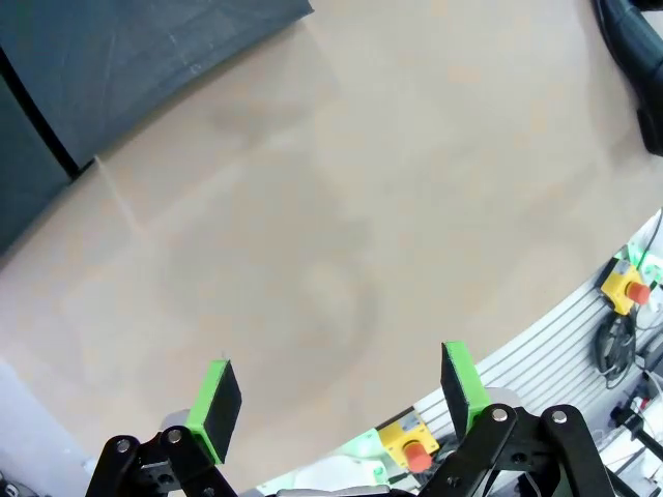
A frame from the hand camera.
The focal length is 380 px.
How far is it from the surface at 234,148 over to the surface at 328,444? ~0.343 metres
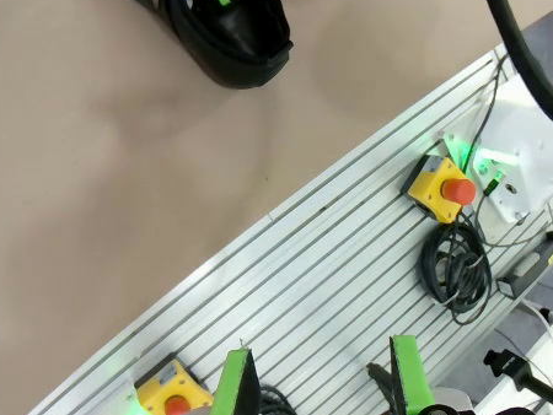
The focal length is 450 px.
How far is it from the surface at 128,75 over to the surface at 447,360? ~0.720 metres
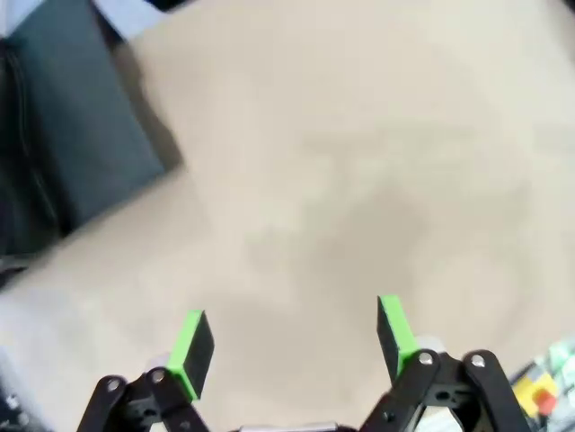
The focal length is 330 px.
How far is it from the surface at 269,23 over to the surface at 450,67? ~0.204 metres
